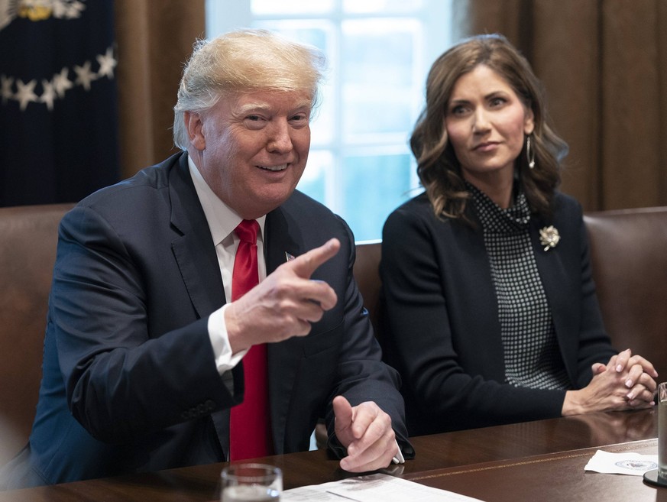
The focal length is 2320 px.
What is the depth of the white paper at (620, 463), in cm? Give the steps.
Opposite edges: (588, 461), (657, 466)
Physical size ≈ 9.4 cm
Size in the image = √((657 - 588)² + (466 - 461)²) = 69 px
Distance from the camera = focal length · physical size / size in the image = 2320 · 9.4 / 69 = 316.1 cm
